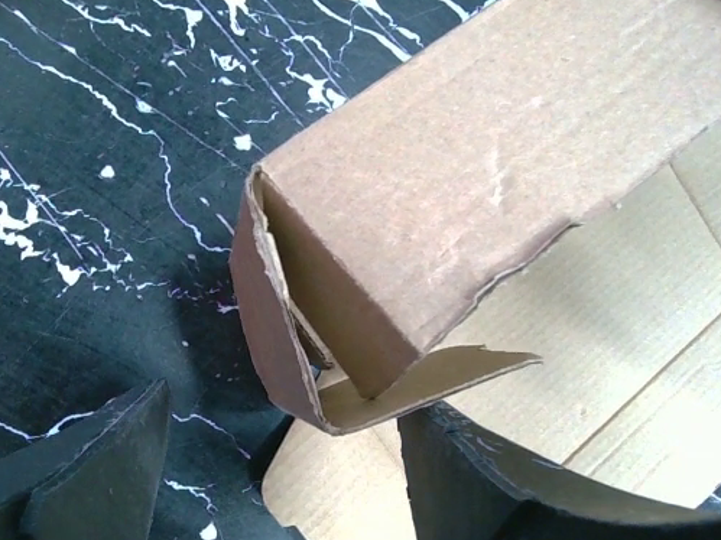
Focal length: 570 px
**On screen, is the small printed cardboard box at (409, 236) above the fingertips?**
yes

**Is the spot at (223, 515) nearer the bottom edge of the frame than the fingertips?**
yes

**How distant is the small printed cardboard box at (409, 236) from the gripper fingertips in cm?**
6.2 cm

